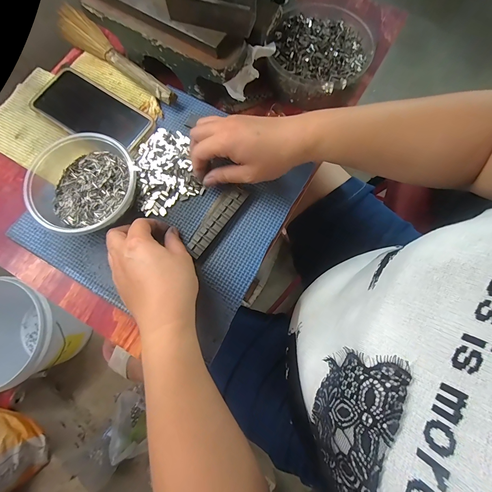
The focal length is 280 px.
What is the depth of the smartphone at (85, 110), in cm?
35.3
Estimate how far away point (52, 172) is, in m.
0.286
